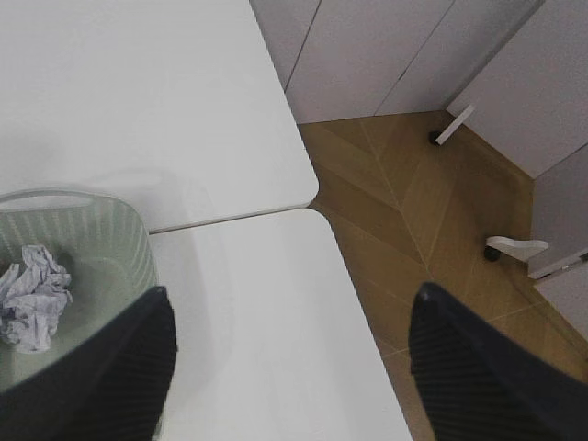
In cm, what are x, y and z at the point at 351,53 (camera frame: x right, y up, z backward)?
(15.0, 40.2, -122.3)

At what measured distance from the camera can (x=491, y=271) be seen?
142.0cm

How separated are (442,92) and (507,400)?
1642 millimetres

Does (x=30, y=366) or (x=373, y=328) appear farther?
(x=373, y=328)

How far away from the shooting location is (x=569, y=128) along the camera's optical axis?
1.478 metres

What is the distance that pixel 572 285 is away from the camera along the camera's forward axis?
4.424 ft

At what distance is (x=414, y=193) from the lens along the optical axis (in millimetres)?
1477

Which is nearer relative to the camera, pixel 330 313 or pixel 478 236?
pixel 330 313

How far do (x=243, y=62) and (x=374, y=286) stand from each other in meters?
0.843

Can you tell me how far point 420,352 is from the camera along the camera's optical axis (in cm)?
11.2

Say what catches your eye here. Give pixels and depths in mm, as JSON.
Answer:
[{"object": "basket", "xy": [109, 239], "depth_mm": 412}]

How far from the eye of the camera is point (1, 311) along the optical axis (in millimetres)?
359

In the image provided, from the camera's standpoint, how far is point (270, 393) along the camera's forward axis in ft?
1.387

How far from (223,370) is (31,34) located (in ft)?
1.452

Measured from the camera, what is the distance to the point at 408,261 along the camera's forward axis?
1347mm

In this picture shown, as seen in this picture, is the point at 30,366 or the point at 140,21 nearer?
the point at 30,366

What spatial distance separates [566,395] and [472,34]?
1433 mm

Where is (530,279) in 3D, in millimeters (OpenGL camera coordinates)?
(747, -246, -1449)
